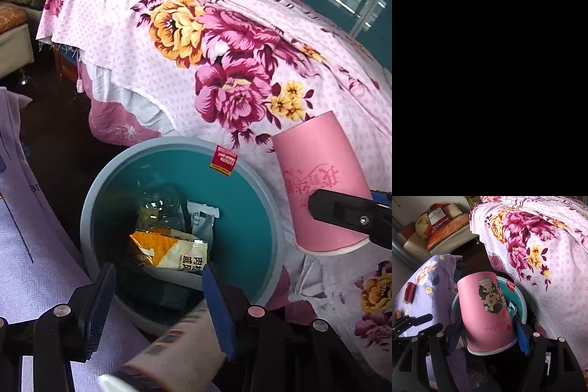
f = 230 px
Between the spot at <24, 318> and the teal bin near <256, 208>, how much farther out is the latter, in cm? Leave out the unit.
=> 19.7
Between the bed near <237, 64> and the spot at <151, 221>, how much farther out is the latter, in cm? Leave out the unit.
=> 5.8
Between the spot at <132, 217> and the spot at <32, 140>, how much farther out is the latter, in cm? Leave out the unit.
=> 38.3
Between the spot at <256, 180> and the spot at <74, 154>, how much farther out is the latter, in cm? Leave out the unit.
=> 43.4
